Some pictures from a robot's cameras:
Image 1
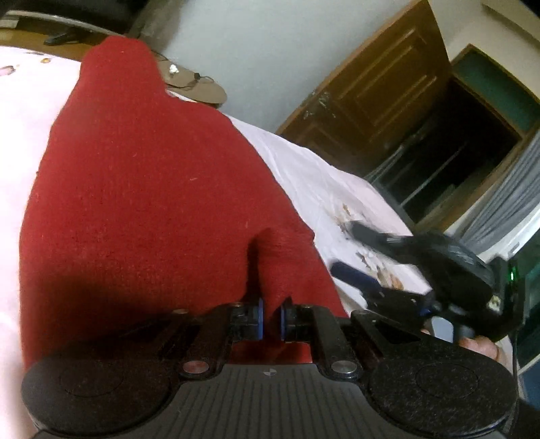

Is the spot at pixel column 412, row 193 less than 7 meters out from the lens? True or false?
True.

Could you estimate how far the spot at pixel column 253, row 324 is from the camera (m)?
0.098

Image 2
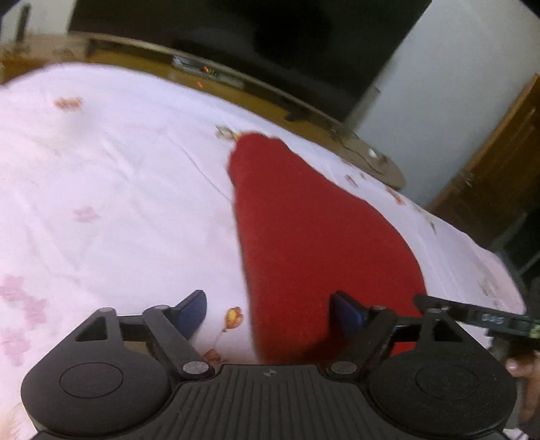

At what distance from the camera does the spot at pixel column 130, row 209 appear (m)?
0.150

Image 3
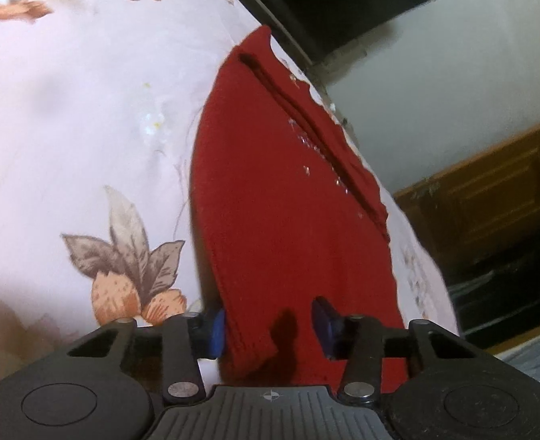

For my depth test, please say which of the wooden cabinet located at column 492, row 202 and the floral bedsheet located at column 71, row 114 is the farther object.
wooden cabinet

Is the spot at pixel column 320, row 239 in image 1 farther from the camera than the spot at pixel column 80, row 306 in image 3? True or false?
True.

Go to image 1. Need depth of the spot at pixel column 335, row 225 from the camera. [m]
0.439

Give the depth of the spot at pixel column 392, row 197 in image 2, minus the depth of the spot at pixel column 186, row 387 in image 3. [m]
0.451

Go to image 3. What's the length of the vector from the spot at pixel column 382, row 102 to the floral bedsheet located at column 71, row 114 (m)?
1.471

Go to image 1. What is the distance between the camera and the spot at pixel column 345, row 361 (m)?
0.063

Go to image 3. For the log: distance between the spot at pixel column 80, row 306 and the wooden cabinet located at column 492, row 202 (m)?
1.956

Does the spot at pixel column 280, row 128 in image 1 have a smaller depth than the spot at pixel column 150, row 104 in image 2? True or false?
False.

